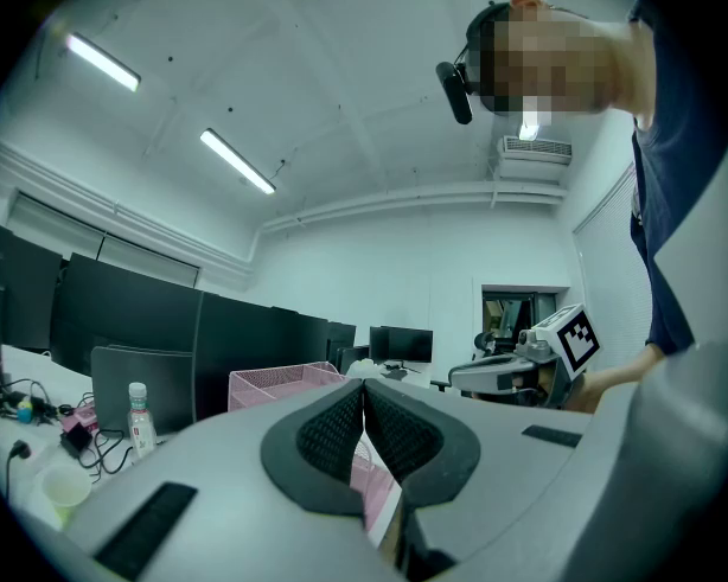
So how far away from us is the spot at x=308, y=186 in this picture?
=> Roughly 2.71m.
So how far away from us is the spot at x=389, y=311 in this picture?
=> Roughly 2.26m.
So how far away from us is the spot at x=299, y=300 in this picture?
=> Roughly 2.83m.
